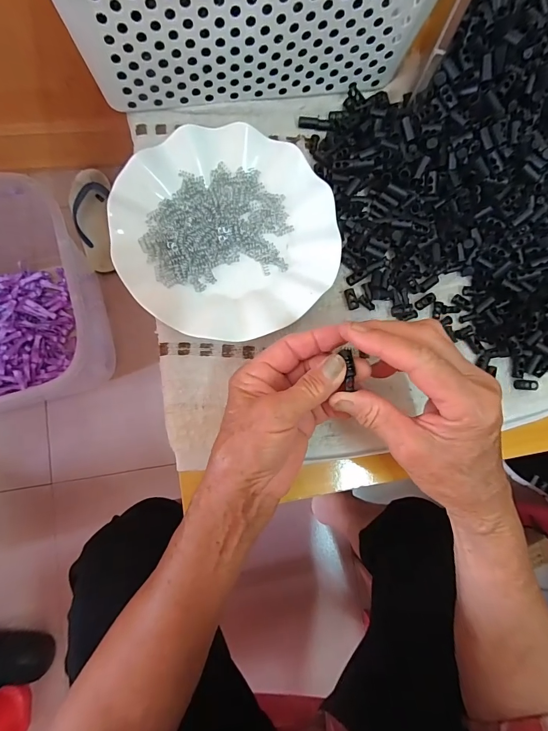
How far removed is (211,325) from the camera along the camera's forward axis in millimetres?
296

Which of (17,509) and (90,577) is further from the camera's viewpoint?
(17,509)

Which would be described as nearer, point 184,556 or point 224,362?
point 184,556

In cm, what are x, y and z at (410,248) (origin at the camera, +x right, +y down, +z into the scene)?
(12.1, -10.4, 32.0)

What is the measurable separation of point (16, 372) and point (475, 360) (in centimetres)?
78.4

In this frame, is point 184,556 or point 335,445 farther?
point 335,445

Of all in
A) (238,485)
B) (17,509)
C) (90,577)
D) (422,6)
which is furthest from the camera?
(17,509)

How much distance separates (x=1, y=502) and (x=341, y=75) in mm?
926

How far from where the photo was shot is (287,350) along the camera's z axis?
26.5 cm

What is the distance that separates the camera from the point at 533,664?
0.247m

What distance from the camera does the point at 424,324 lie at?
8.97 inches

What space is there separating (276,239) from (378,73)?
181 millimetres

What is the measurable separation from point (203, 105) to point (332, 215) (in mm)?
156

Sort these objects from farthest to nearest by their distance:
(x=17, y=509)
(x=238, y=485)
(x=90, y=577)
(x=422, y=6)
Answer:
(x=17, y=509) → (x=90, y=577) → (x=422, y=6) → (x=238, y=485)

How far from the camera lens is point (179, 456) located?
0.965 ft

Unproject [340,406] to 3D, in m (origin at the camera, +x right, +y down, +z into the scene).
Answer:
(0.044, 0.027, 0.241)

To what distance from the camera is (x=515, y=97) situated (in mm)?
296

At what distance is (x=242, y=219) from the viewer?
317mm

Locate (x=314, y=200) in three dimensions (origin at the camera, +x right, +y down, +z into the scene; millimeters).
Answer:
(35, -144, 316)

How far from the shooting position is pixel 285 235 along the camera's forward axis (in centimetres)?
32.3

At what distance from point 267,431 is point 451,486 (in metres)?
0.117

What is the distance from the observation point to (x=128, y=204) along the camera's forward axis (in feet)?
0.972

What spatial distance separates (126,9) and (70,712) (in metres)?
0.477
